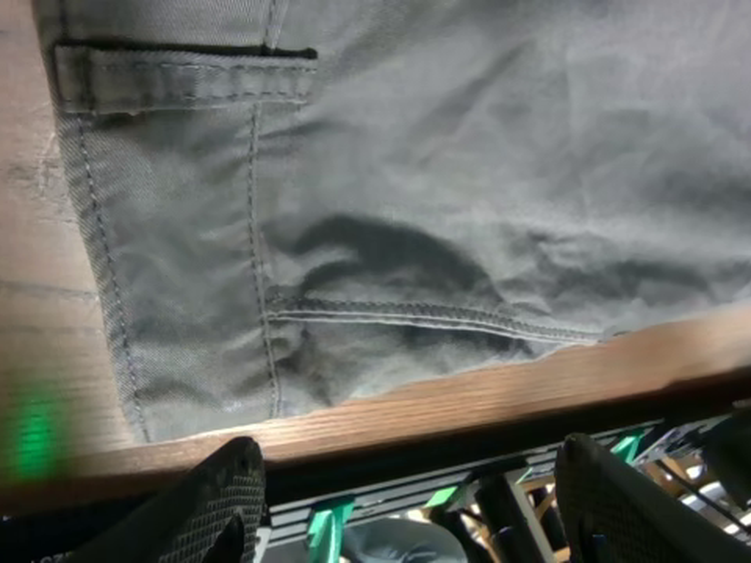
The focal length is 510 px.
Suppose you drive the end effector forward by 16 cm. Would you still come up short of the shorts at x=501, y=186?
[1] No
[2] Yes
[1] No
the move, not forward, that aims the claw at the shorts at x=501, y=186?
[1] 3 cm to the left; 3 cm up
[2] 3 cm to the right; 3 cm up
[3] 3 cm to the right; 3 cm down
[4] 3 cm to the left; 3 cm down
[2] 3 cm to the right; 3 cm up
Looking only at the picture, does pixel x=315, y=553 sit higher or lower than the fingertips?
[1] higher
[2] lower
[2] lower
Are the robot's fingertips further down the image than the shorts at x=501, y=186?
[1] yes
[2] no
[1] yes
